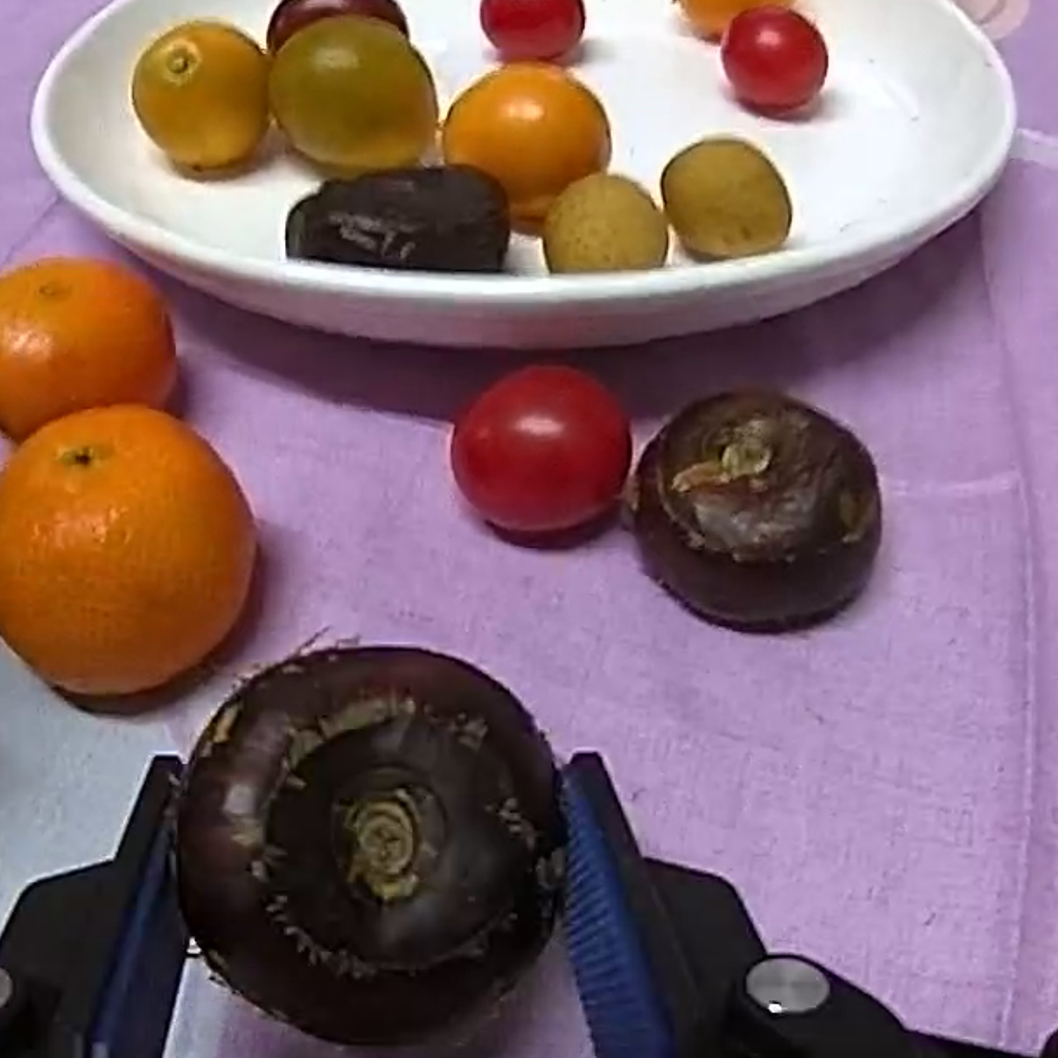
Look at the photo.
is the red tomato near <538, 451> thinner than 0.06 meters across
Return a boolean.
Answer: true
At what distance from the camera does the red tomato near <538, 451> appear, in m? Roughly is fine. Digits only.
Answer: 0.17
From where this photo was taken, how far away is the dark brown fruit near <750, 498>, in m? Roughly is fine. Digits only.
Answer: 0.16
